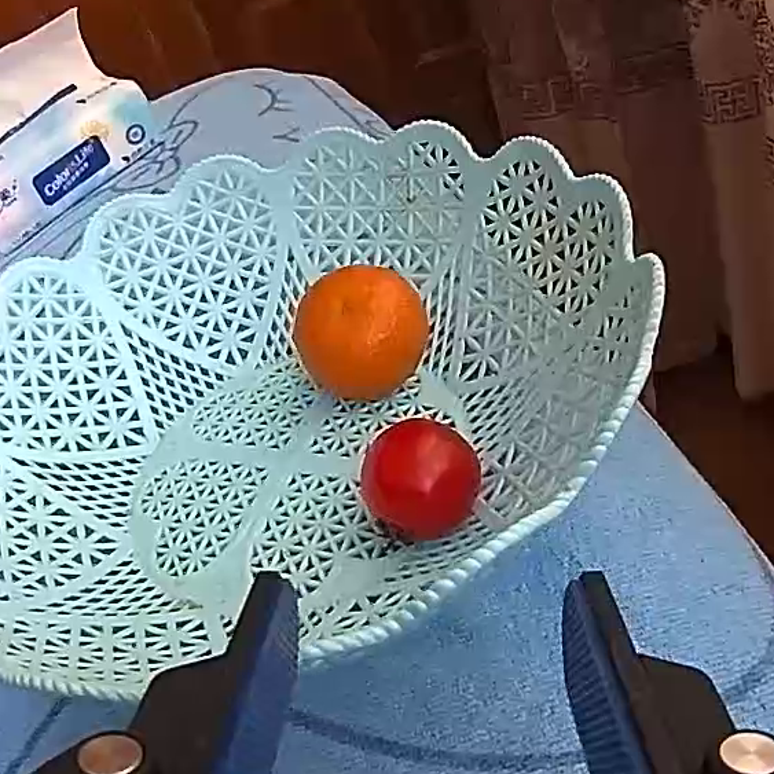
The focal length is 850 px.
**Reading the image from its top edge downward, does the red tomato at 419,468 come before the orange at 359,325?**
No.

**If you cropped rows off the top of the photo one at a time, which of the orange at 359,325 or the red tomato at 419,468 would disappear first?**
The orange.

